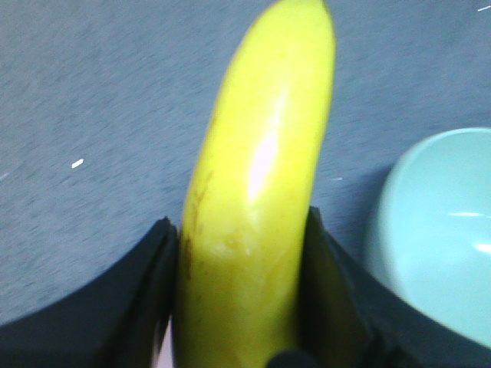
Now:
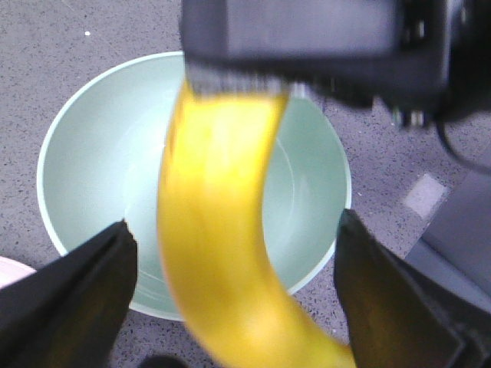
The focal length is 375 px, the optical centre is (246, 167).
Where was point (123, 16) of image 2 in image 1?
[382, 69]
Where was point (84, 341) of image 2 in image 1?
on the gripper
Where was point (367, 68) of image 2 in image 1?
out of view
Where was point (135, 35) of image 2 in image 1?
[393, 89]
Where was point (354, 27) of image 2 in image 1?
out of view
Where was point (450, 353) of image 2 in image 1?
on the gripper
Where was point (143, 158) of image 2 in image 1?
[412, 217]
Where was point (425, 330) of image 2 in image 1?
on the gripper
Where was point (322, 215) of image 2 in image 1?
out of view
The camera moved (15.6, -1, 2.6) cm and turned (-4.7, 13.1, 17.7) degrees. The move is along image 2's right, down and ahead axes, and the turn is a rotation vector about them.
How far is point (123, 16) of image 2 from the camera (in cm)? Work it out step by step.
In image 1: (382, 69)
Lens distortion: small
Corrected for the turn = (382, 69) rotated by (4.7, -13.1, -17.7) degrees = (255, 17)
Disparity in x = 255 - 123 = 132 px
Pixels from centre = 255 - 246 = 9 px
Depth = (focal length * move right - pixels from centre * move ahead) / disparity = (375 * 15.6 - 9 * 2.6) / 132 = (5850 - 23.4) / 132 = 5826.6 / 132 = 44.1 cm
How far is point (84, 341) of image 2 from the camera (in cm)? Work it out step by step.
In image 1: it moves with the camera, so can't triangulate
Depth: about 8.5 cm
